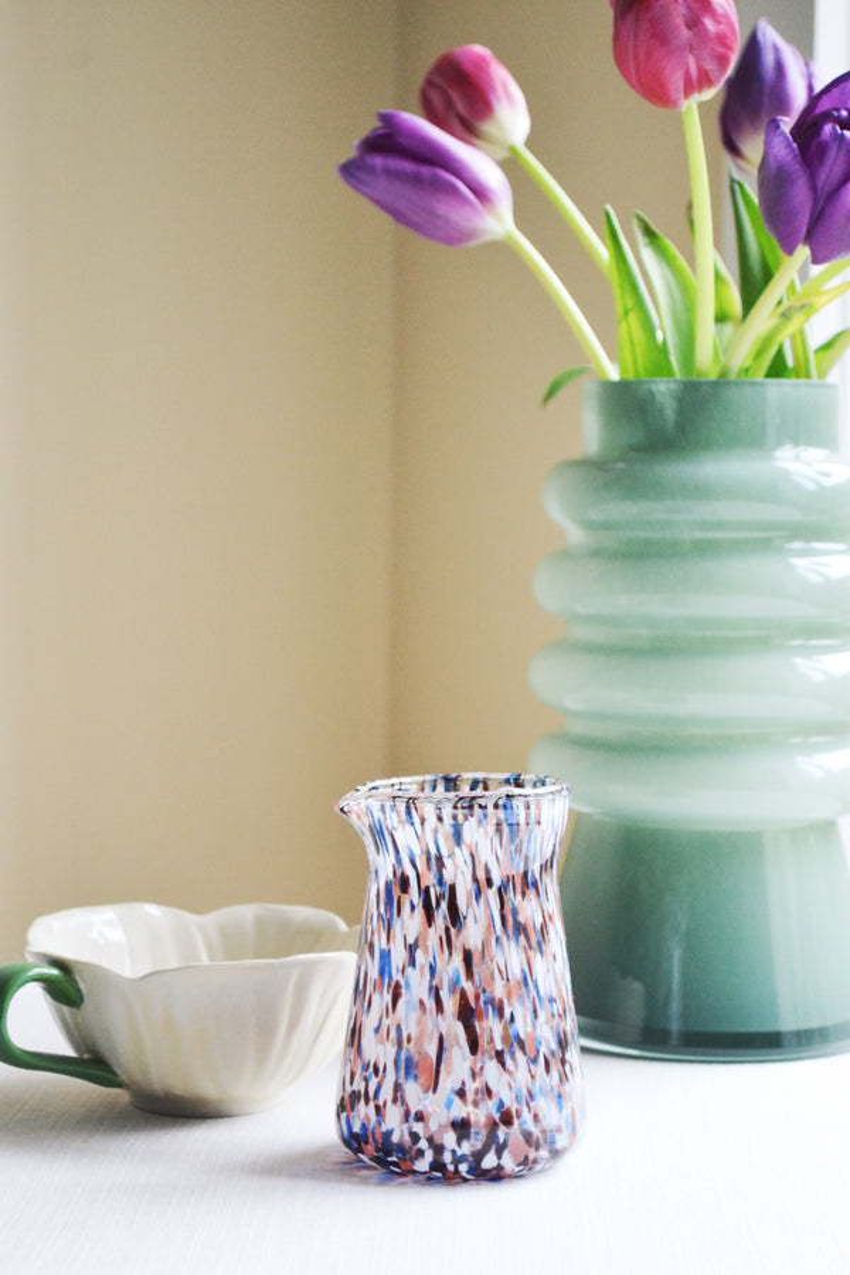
**Which is at less depth: the speckled glass milk jug @ (x=462, y=979) or the tulip petal @ (x=421, y=199)?**
The speckled glass milk jug.

**Compute the depth of the flower stem @ (x=701, y=238) in camera coordinates.**
79.4cm.

**Does the green tulip leaf @ (x=755, y=262) sit beyond the 200cm mark from the camera? Answer yes or no.**
No.

**Along the viewing direction, how far away is the purple tulip @ (x=431, y=182)?**
75.1cm.

